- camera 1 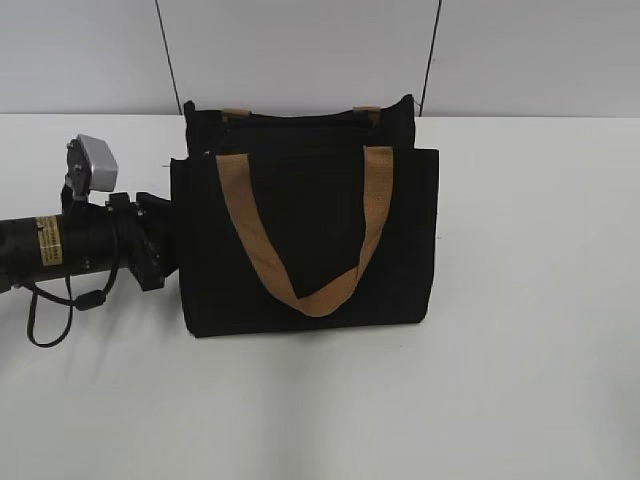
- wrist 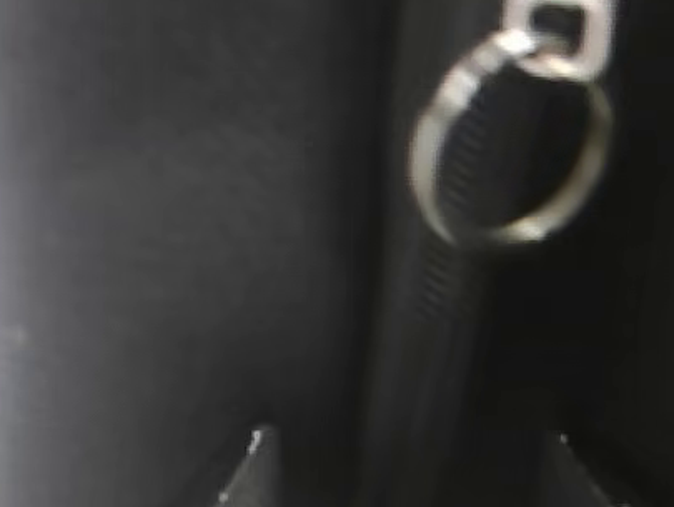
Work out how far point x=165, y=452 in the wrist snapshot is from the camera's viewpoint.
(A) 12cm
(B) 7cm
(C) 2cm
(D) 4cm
A
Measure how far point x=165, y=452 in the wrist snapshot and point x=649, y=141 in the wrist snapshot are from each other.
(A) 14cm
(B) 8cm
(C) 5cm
B
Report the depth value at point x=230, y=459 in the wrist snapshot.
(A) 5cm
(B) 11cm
B
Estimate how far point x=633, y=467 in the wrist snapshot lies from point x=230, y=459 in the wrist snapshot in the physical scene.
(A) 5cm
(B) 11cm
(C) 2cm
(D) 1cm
A
